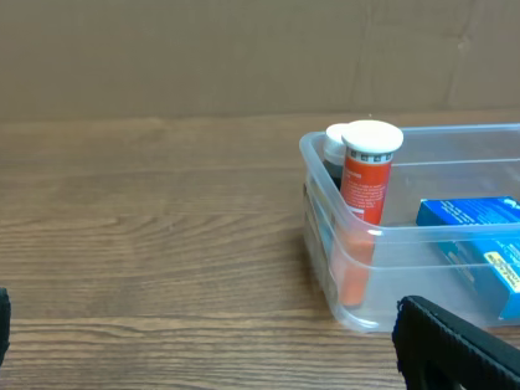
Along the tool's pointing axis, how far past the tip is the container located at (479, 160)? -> 9.7 in
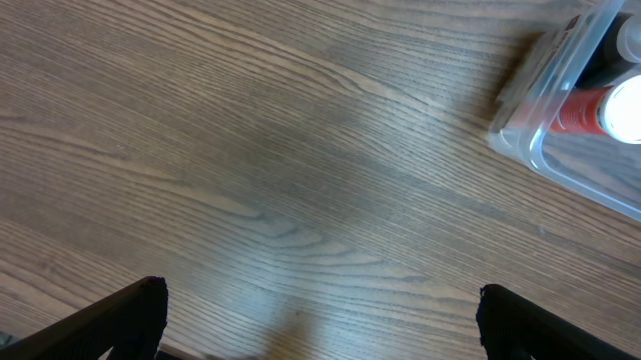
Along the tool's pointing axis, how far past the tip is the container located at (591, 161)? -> 8.2 in
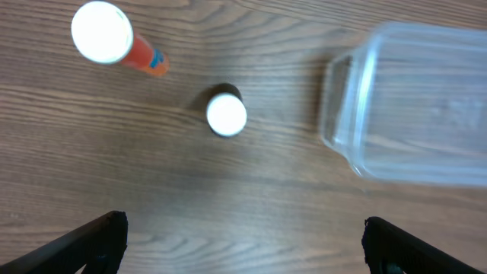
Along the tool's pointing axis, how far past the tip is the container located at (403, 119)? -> 8.9 in
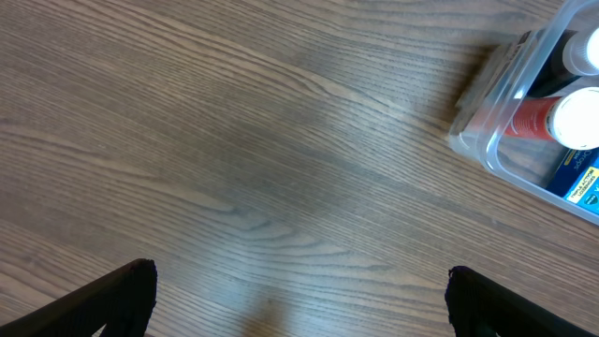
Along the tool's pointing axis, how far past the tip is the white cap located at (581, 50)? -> 5.2 in
